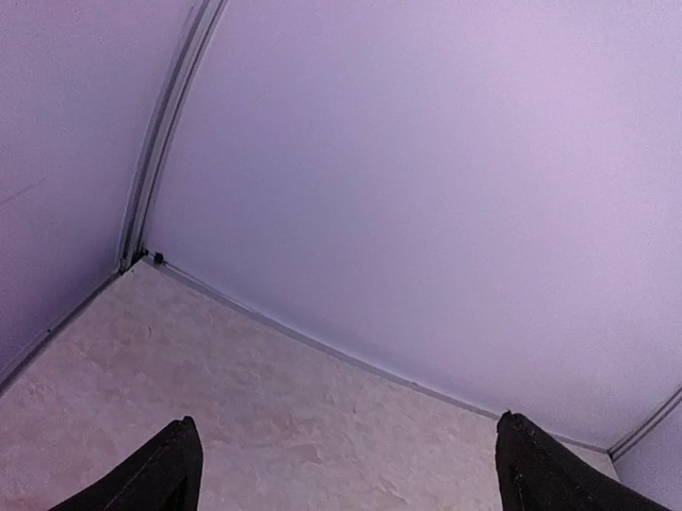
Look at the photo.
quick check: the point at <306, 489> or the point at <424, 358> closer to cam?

point at <306, 489>

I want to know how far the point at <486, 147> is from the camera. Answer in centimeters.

46.3

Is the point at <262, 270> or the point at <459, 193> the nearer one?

point at <459, 193>

